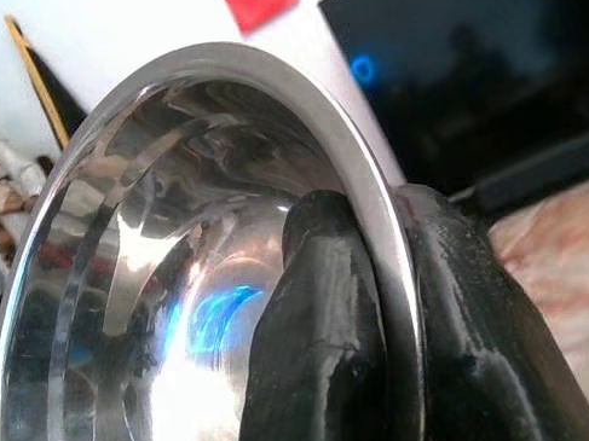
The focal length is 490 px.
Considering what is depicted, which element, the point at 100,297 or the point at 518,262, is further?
the point at 518,262

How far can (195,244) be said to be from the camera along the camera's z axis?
15.8 centimetres

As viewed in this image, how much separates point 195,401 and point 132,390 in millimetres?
23

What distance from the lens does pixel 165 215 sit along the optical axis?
0.16 metres

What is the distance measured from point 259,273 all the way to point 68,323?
0.231 ft

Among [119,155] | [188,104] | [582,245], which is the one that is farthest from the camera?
[582,245]

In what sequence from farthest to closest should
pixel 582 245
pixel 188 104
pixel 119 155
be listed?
pixel 582 245, pixel 119 155, pixel 188 104

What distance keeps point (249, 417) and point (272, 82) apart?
5.7 cm

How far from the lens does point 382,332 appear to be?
0.195ft

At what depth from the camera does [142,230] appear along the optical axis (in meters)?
0.16

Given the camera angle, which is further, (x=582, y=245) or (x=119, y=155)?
(x=582, y=245)

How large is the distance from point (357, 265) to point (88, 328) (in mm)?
130

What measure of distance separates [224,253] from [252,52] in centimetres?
7.4

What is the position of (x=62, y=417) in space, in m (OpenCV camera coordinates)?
(-0.074, 0.063, 0.155)

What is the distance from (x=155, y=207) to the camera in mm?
157

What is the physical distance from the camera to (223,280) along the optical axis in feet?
0.50

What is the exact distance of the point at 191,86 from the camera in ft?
0.38

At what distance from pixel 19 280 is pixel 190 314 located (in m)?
0.05

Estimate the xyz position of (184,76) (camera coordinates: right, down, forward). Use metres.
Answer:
(-0.025, -0.033, 0.112)

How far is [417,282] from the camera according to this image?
62 millimetres

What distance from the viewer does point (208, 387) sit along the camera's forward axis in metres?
0.15

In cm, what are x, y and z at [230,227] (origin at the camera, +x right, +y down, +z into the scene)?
(-2.0, 0.2, 15.1)
